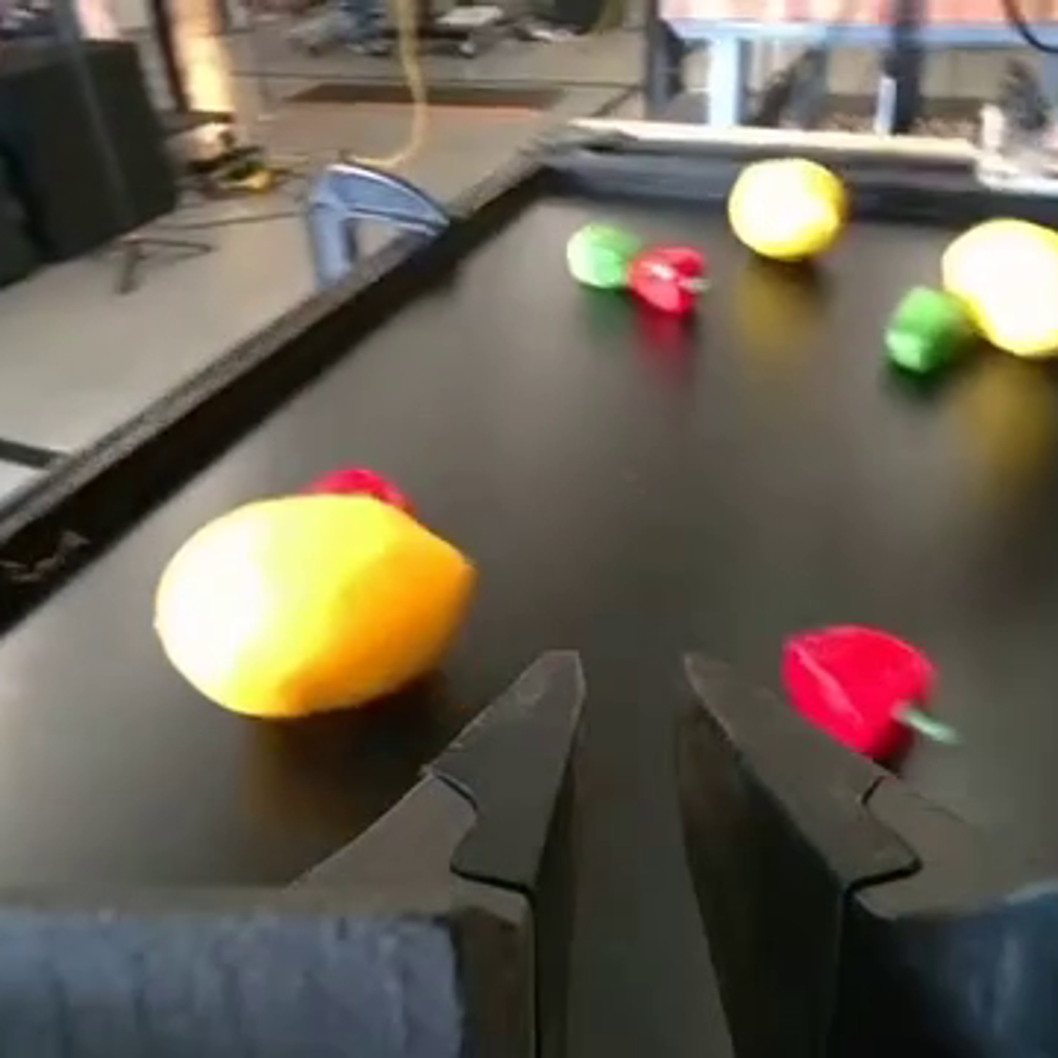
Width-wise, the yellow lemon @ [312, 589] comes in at 5.7 cm.
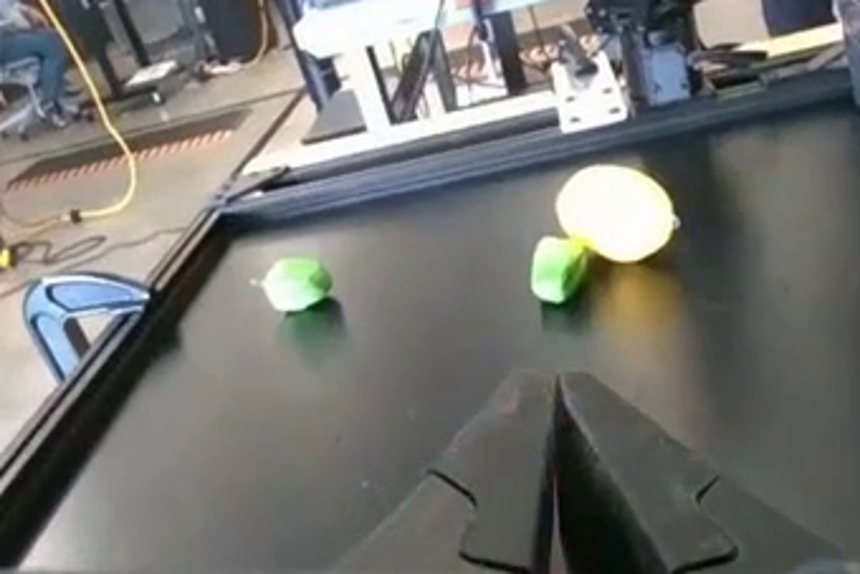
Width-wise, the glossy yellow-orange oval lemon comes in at 6.1 cm.
